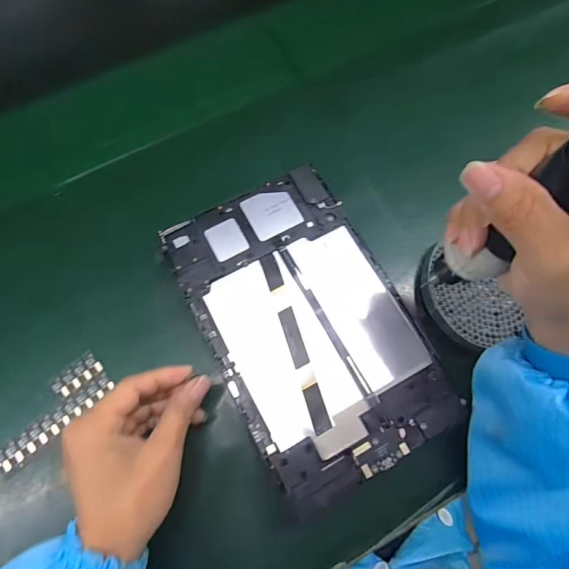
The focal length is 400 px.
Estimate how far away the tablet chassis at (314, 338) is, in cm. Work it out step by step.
Edges: (229, 199), (389, 468)
Real span ≈ 24.6 cm
Span in the image = sqrt((389 - 229)^2 + (468 - 199)^2) = 313 px
Distance from the camera = focal length * real span / span in the image = 400 * 24.6 / 313 = 31.4 cm
